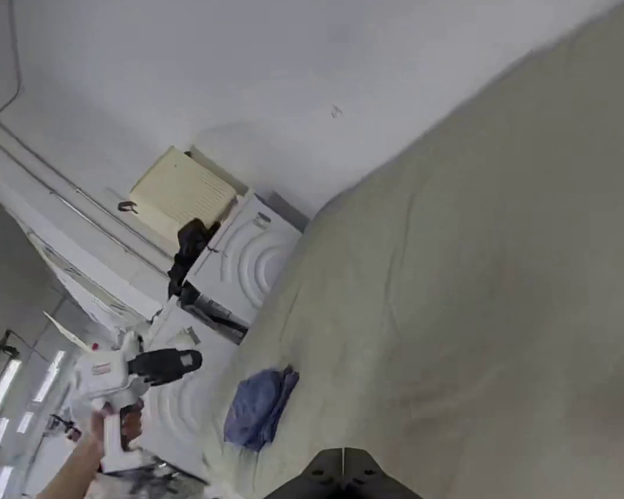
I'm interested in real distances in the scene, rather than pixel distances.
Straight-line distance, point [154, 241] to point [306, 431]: 2.05 meters.
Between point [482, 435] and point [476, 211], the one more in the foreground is point [482, 435].
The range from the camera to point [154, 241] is 2.17 meters.
